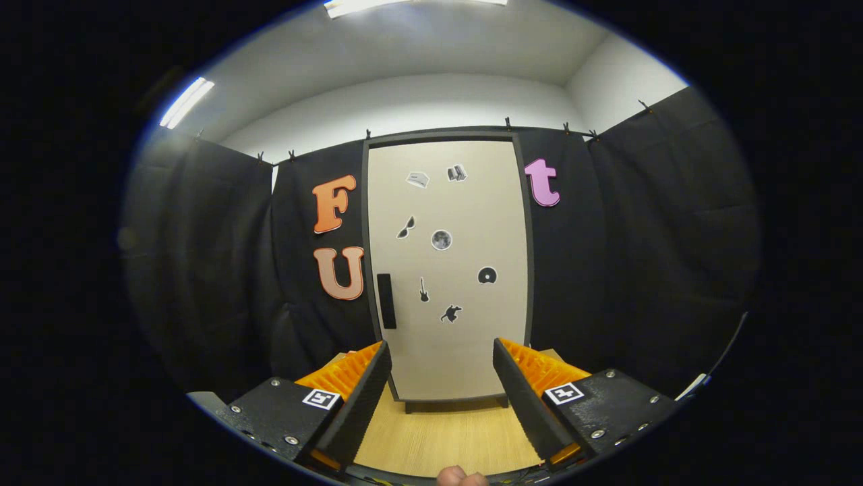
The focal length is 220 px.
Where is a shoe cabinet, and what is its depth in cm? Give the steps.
Location: (446, 270)
Endpoints: (373, 275), (528, 264)
Span in the image = √((528 - 373)² + (275 - 264)²) = 155 px
True span ≈ 33.4 cm
Depth = focal length · true span / span in the image = 220 · 33.4 / 155 = 47.4 cm
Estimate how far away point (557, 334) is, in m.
0.926
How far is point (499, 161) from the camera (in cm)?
43.3
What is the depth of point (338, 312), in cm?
96.5
